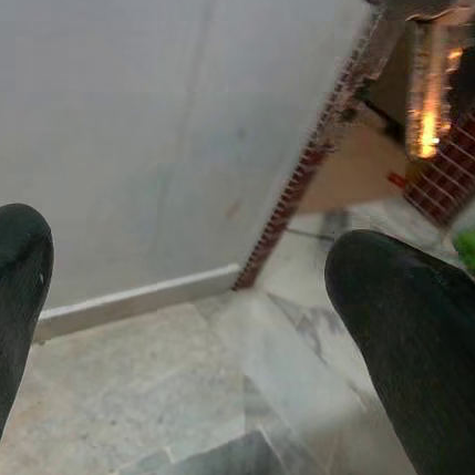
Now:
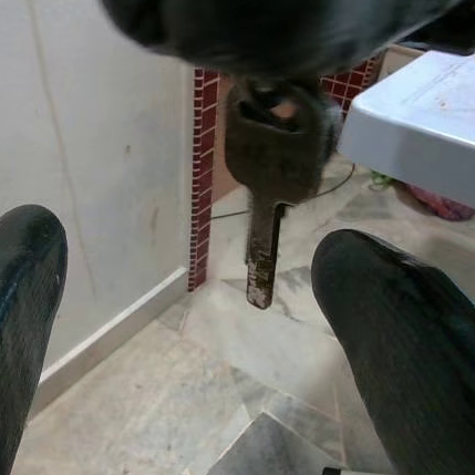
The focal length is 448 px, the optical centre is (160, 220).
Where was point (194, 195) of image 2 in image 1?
[280, 203]
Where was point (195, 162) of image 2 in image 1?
[296, 172]
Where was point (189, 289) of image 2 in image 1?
[233, 288]
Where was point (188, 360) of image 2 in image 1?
[208, 351]
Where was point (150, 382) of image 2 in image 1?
[165, 355]
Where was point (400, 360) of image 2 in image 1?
on the gripper
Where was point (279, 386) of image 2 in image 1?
[283, 414]
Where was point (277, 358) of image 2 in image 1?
[291, 387]
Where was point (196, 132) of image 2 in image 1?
[310, 144]
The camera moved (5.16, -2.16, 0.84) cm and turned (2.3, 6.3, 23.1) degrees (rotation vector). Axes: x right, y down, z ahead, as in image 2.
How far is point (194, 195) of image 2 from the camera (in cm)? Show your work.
In image 1: (280, 203)
Lens distortion: small
With the camera's turn undone = (280, 203) rotated by (-2.3, -6.3, -23.1) degrees = (217, 186)
Parallax in x = 217 - 194 = 23 px
Pixels from centre = 217 - 160 = 57 px
Depth = (focal length * move right - pixels from centre * move ahead) / parallax = (448 * 5.16 - 57 * 0.84) / 23 = (2311.68 - 47.88) / 23 = 2263.8 / 23 = 98.4 cm
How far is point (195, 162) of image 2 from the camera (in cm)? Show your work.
In image 1: (296, 172)
Lens distortion: small
With the camera's turn undone = (296, 172) rotated by (-2.3, -6.3, -23.1) degrees = (219, 152)
Parallax in x = 219 - 195 = 24 px
Pixels from centre = 219 - 160 = 59 px
Depth = (focal length * move right - pixels from centre * move ahead) / parallax = (448 * 5.16 - 59 * 0.84) / 24 = (2311.68 - 49.56) / 24 = 2262.12 / 24 = 94.3 cm
